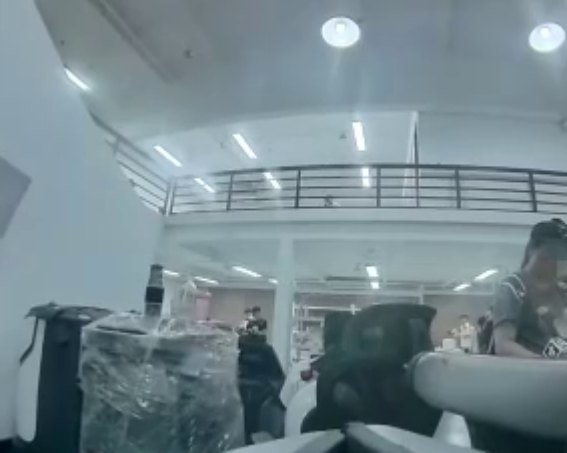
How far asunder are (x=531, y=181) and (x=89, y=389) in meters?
6.03

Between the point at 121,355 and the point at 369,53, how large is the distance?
17.765ft

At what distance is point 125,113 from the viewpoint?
22.887 ft

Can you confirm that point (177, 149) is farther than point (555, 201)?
Yes

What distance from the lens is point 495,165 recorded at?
4557mm

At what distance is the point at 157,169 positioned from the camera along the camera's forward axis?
588.0 centimetres

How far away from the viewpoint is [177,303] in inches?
57.35

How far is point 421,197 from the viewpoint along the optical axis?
4446mm

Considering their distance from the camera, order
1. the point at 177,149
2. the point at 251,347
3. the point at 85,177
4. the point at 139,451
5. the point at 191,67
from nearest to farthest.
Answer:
the point at 139,451 < the point at 251,347 < the point at 85,177 < the point at 191,67 < the point at 177,149

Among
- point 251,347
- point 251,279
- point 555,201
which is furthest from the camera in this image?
point 251,279

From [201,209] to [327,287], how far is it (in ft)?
9.44

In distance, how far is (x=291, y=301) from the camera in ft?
14.78

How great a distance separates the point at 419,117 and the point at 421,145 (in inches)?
25.77

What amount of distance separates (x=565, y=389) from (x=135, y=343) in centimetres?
127.0

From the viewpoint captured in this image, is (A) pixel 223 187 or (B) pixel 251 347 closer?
(B) pixel 251 347

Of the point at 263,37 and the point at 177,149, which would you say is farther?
the point at 177,149

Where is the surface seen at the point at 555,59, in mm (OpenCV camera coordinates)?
(4210, -3019, 3559)

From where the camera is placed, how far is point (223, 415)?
127.6cm

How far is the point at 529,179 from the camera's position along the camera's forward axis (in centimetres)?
416.1

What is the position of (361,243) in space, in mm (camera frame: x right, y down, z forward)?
(1202, 247, 4585)

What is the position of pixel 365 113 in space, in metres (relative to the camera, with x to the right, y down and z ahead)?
(1.548, -2.280, 5.803)

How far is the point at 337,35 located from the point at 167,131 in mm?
4546

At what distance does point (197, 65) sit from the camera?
5.73m
